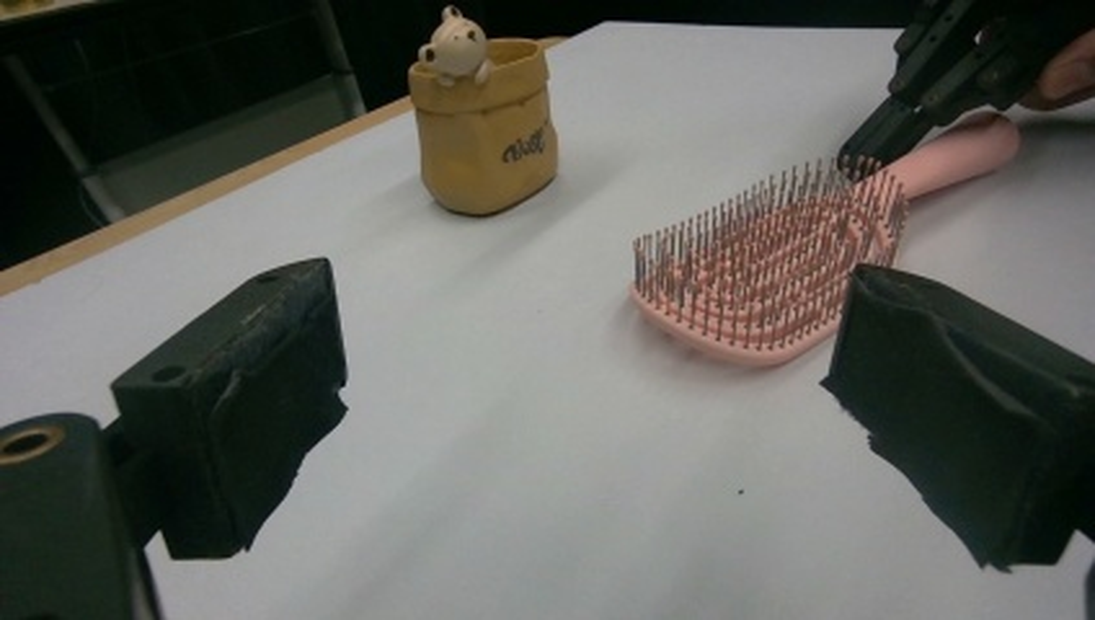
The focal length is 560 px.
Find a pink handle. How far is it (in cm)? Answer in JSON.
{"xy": [974, 148], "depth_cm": 27.5}
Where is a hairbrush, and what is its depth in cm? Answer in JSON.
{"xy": [739, 285], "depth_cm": 22.6}
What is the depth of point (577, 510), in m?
0.170
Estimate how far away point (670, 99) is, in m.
0.440
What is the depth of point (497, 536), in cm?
16.7
